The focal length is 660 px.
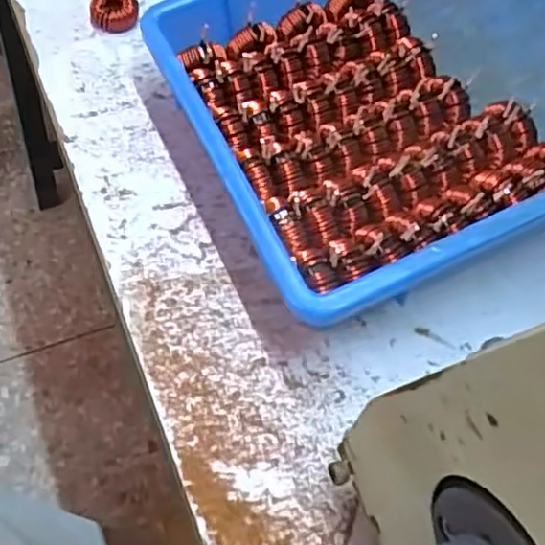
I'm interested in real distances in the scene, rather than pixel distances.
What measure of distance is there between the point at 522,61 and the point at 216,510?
1.142ft

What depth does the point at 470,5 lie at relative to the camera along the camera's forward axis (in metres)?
0.490

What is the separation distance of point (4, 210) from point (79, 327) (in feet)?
0.994

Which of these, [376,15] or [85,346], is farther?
[85,346]

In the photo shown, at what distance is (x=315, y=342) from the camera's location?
37.8cm

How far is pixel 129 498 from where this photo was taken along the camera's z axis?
3.351 ft

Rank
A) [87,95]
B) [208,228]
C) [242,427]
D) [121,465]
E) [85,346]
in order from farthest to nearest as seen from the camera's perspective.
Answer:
[85,346] > [121,465] > [87,95] > [208,228] > [242,427]

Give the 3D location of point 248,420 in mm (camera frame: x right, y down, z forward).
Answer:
(-13, 74, 347)

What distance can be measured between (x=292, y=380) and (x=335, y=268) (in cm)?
6.4

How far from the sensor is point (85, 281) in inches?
47.66

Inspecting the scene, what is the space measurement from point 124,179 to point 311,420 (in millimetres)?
189

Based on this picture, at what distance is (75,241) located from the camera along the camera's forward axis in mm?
1254

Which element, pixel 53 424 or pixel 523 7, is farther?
pixel 53 424

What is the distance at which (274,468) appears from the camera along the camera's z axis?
1.105 ft

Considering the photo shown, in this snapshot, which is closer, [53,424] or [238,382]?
[238,382]

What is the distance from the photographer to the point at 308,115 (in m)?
0.414

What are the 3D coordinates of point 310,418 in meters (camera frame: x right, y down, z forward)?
(0.018, 0.074, 0.354)

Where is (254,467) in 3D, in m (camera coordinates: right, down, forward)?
(-0.010, 0.095, 0.335)

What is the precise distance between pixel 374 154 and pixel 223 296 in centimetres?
12.6

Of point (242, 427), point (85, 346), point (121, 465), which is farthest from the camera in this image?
point (85, 346)

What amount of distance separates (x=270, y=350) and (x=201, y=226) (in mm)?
89

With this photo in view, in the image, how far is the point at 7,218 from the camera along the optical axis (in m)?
1.244

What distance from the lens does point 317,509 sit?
330 mm
